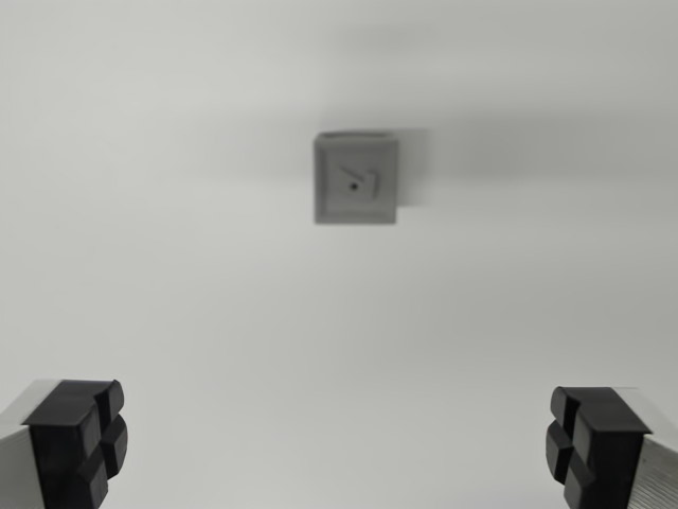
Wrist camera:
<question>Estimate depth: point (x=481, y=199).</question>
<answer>Its depth is about 400 millimeters.</answer>
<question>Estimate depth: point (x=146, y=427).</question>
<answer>Its depth is about 463 millimeters.</answer>
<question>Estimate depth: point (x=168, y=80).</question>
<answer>Its depth is about 380 millimeters.</answer>
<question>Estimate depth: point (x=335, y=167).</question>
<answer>Its depth is about 344 millimeters.</answer>
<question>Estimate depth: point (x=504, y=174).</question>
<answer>Its depth is about 394 millimeters.</answer>
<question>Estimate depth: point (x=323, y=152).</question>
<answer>Its depth is about 340 millimeters.</answer>
